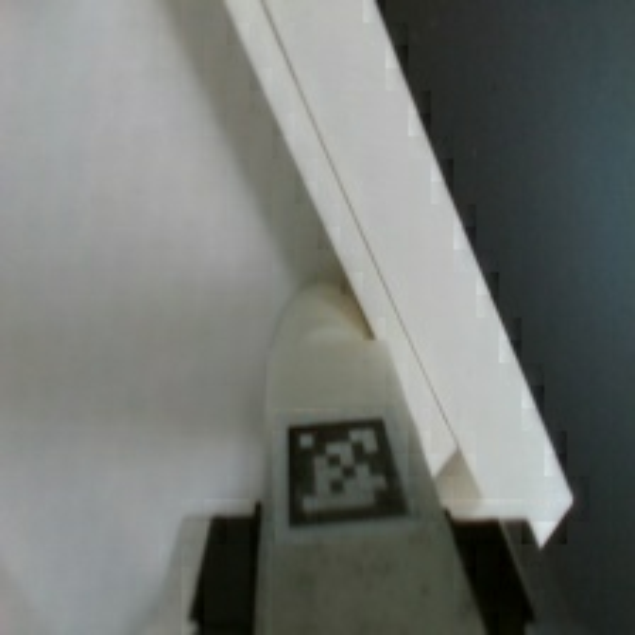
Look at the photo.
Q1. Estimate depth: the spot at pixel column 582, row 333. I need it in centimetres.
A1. roughly 15.4 centimetres

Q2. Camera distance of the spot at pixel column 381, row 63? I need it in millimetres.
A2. roughly 107 millimetres

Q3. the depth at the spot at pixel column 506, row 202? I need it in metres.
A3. roughly 0.145 metres

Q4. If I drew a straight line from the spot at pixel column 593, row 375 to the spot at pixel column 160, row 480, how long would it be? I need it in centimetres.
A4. roughly 15.0 centimetres

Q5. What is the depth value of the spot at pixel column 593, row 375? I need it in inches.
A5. roughly 6.2 inches

